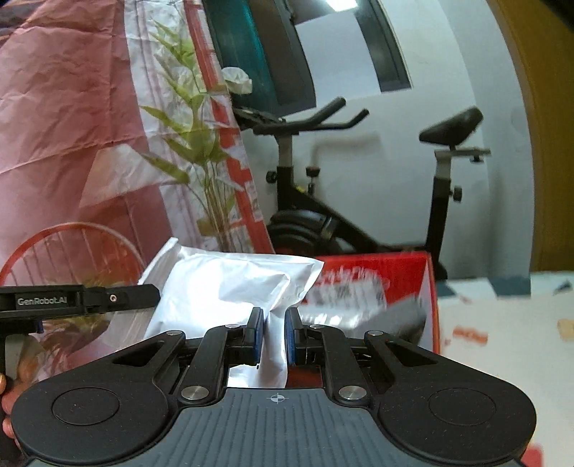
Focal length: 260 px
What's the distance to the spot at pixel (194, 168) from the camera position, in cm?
About 72.4cm.
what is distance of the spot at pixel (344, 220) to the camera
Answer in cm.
About 95.8cm.
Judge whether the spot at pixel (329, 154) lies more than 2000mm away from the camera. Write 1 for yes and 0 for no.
0
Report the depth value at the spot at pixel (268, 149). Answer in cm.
About 124.9cm.
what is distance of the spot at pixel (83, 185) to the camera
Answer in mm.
About 447mm.
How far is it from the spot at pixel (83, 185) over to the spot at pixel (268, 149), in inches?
About 37.6in.
